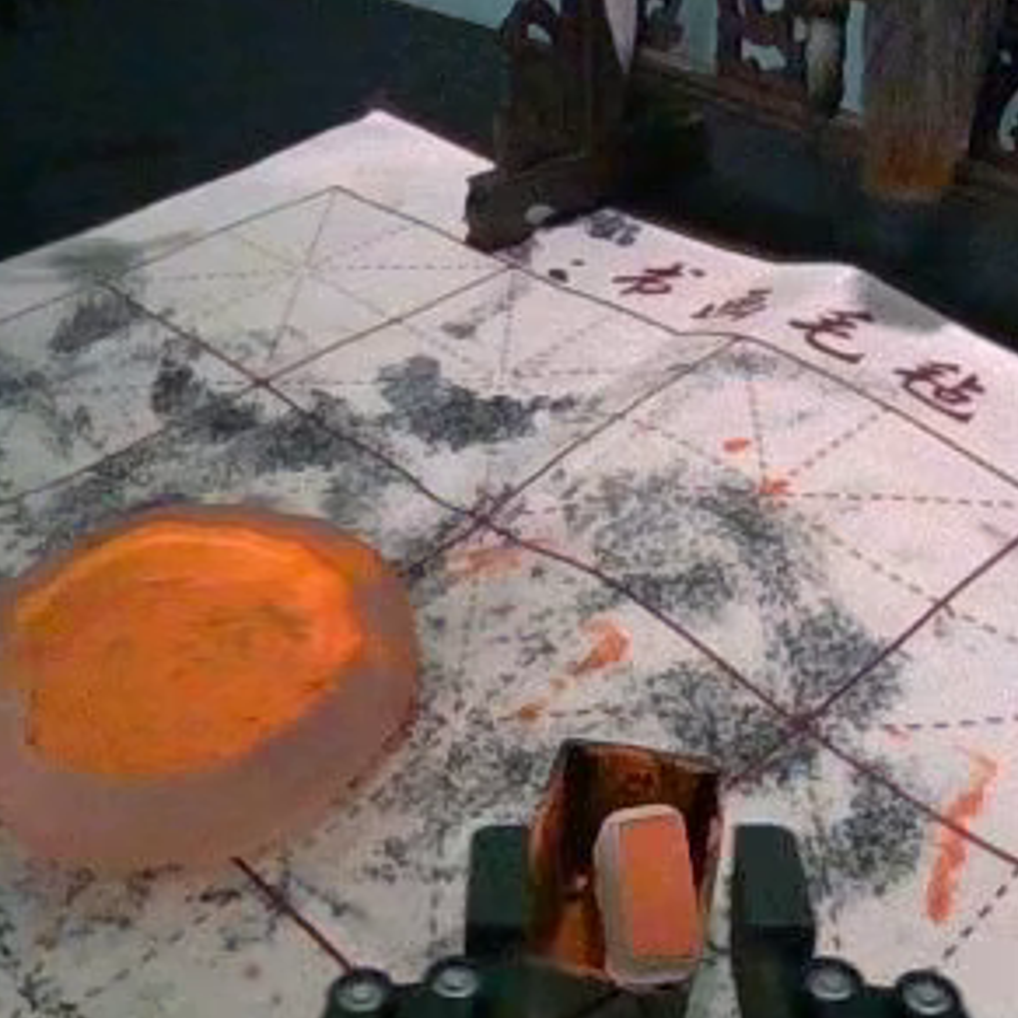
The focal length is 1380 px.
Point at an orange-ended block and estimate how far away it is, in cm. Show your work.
Pixel: (648, 897)
Endpoints: (633, 810), (662, 986)
Size in the image = √((662 − 633)² + (986 − 810)²) = 178 px
True size ≈ 2.0 cm
Depth = focal length × true size / size in the image = 1380 × 2.0 / 178 = 15.5 cm
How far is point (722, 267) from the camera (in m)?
0.439
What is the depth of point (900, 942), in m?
0.235
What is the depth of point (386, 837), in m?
0.258
